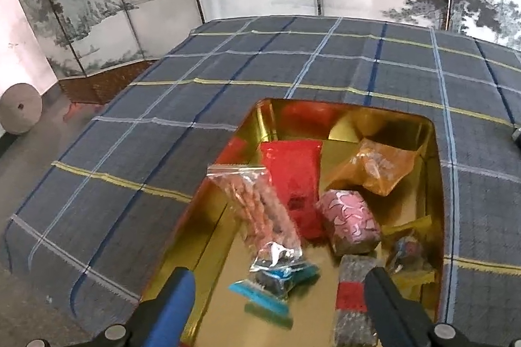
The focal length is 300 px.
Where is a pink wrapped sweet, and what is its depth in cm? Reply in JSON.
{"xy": [349, 222], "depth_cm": 20.6}
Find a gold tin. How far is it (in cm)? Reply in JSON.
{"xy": [203, 249], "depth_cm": 23.9}
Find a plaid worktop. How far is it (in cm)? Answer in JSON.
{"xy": [330, 70], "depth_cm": 41.6}
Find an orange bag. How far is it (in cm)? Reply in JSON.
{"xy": [378, 164], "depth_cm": 24.1}
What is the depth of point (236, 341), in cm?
19.4
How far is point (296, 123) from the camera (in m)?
0.30
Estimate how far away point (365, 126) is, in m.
0.28
